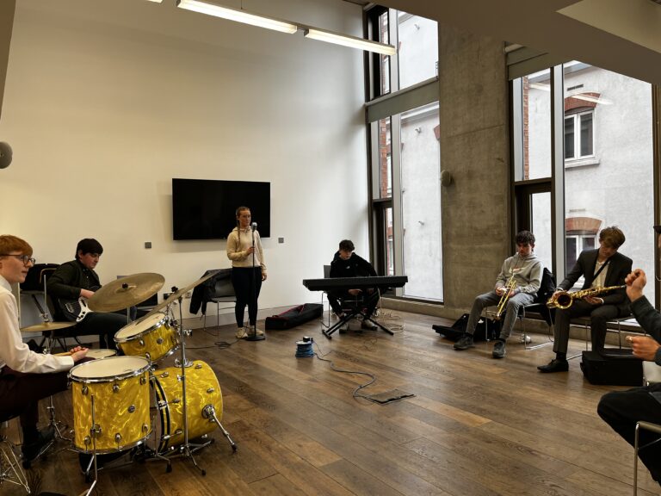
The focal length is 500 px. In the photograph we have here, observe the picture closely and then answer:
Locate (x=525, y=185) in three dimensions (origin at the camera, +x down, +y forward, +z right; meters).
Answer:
(-0.78, 6.28, 2.45)

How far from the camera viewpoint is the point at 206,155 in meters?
7.11

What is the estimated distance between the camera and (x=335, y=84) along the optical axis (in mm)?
8422

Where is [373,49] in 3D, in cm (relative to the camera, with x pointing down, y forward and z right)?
(-274, 690, 60)

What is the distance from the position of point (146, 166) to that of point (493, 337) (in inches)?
193

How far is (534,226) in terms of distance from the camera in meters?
6.34

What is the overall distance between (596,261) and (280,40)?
5.65 m

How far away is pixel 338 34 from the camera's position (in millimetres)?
6566

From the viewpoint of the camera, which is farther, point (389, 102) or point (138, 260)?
point (389, 102)

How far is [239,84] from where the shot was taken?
7.43 meters

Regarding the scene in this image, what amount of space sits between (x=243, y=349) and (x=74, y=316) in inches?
73.6

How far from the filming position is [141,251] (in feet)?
21.7

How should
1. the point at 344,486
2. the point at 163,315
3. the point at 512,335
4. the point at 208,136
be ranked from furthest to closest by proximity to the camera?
the point at 208,136 > the point at 512,335 > the point at 163,315 > the point at 344,486

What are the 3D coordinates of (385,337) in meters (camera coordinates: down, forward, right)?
(1.09, 6.10, 0.67)

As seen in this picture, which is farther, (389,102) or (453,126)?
(389,102)

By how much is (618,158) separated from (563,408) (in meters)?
3.19

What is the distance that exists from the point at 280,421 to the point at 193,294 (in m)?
3.86

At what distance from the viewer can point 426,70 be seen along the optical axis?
7754 millimetres

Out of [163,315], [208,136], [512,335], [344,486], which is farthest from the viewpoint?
[208,136]

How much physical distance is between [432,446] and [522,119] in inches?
186

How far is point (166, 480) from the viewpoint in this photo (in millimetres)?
2646

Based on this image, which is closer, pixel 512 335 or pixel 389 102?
pixel 512 335

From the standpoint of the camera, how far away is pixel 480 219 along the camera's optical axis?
21.9ft
